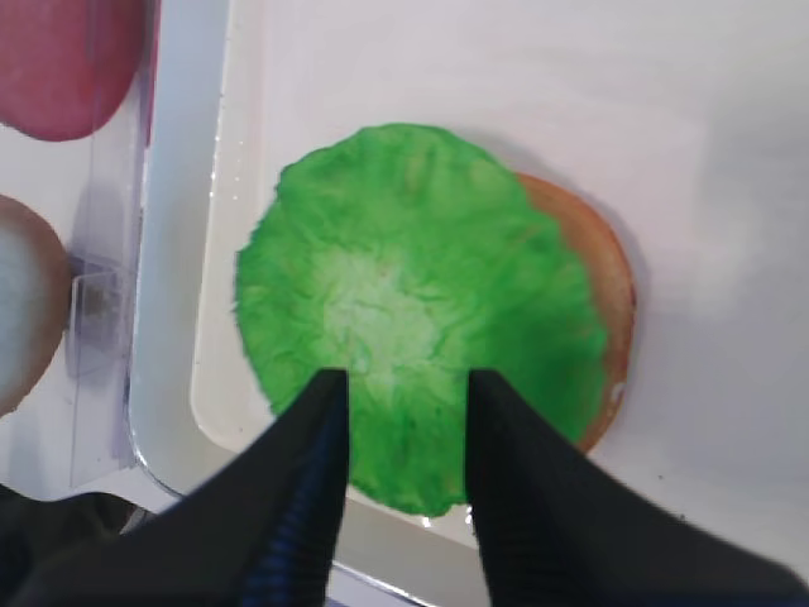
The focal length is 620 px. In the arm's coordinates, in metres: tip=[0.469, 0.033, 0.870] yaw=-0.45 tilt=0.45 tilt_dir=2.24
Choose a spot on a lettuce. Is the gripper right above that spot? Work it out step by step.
Lettuce: pixel (417, 309)
Going straight down, the gripper lands at: (492, 333)
Offset right in the picture ≈ -0.025 m
Offset up in the picture ≈ 0.003 m
Picture right, in the arm's axes = (cos(yaw), sin(yaw)) = (cos(-0.45), sin(-0.45)) = (0.900, -0.435)
Picture up, in the arm's axes = (-sin(yaw), cos(yaw)) = (0.435, 0.900)
Move = offset right × picture right + offset up × picture up = -0.025 × (0.900, -0.435) + 0.003 × (0.435, 0.900) = (-0.021, 0.014) m
Goal = tip + move = (0.469, 0.033) + (-0.021, 0.014) = (0.448, 0.047) m
Distance to move = √((-0.021)² + 0.014²) = 0.025 m
Lined up (within 0.02 m)? 0.025 ≥ 0.02, so no
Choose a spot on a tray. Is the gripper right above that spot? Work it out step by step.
Tray: pixel (191, 378)
Going straight down, the gripper lands at: (492, 333)
Offset right in the picture ≈ -0.134 m
Offset up in the picture ≈ -0.040 m
Picture right, in the arm's axes = (cos(yaw), sin(yaw)) = (cos(-0.45), sin(-0.45)) = (0.900, -0.435)
Picture up, in the arm's axes = (-sin(yaw), cos(yaw)) = (0.435, 0.900)
Move = offset right × picture right + offset up × picture up = -0.134 × (0.900, -0.435) + (-0.040) × (0.435, 0.900) = (-0.138, 0.022) m
Goal = tip + move = (0.469, 0.033) + (-0.138, 0.022) = (0.331, 0.055) m
Distance to move = √((-0.138)² + 0.022²) = 0.140 m
Lined up (within 0.02 m)? 0.140 ≥ 0.02, so no
